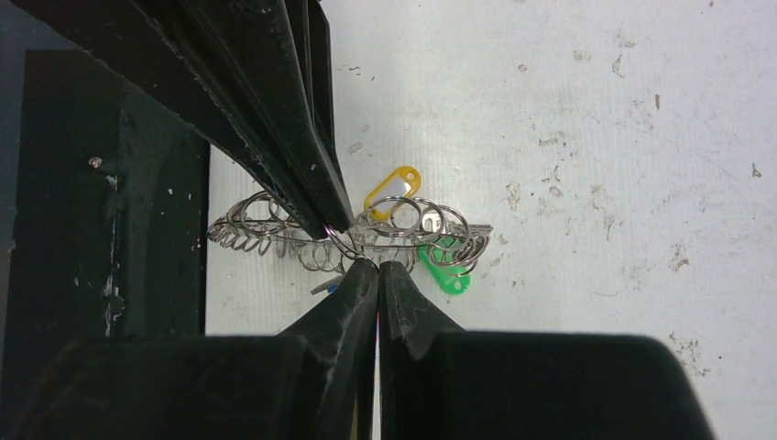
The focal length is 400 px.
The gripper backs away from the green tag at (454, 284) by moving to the left.
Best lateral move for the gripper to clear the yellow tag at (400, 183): left.
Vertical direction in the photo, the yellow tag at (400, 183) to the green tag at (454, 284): down.
